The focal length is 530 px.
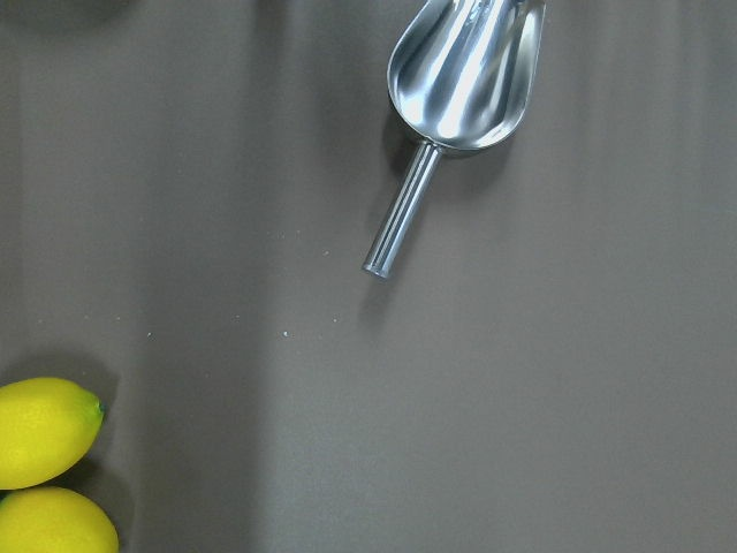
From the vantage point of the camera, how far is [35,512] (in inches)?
13.12

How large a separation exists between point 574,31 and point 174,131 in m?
0.31

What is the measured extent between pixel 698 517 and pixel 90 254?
50.0 cm

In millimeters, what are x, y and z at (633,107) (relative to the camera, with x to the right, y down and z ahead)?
(202, -128, 406)

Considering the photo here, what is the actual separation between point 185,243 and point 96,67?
14.3 centimetres

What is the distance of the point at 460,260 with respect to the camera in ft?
1.31

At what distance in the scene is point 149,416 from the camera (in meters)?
0.39

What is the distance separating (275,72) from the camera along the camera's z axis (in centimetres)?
39.2

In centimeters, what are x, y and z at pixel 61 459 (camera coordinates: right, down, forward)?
(-19.6, 11.7, 33.7)

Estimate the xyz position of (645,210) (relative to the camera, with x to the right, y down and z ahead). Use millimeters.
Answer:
(211, -49, 407)

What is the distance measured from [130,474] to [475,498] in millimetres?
255

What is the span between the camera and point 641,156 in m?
0.41

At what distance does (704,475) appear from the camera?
41.0 centimetres

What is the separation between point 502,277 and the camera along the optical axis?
1.316ft

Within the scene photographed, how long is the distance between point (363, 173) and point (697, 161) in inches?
10.14

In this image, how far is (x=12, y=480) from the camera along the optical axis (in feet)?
1.08

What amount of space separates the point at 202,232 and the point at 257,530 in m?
0.22

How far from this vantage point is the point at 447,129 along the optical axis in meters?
0.37
